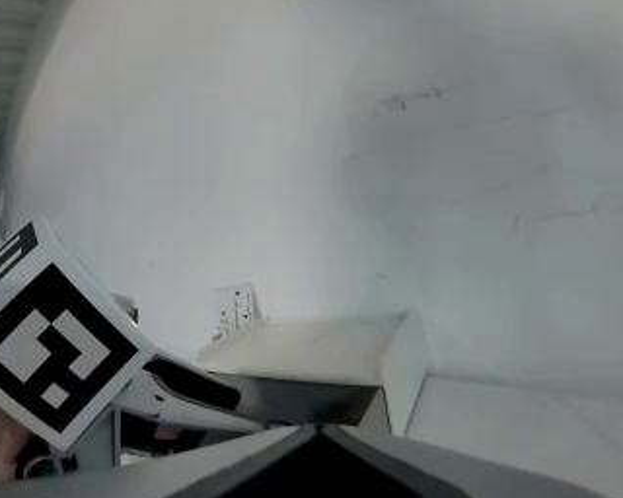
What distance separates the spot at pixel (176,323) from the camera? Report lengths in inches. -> 23.1in
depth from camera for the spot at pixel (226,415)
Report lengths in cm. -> 16.9cm
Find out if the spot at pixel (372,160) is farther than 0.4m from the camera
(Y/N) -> N
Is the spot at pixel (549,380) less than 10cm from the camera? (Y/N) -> N
